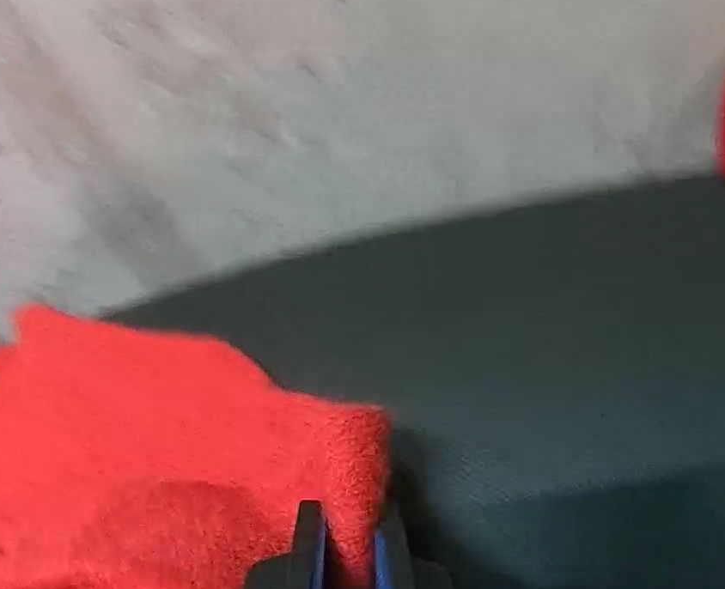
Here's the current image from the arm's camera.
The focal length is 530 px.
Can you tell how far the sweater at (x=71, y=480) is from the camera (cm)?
16.5 cm
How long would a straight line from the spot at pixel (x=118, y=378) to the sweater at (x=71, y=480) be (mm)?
45 mm
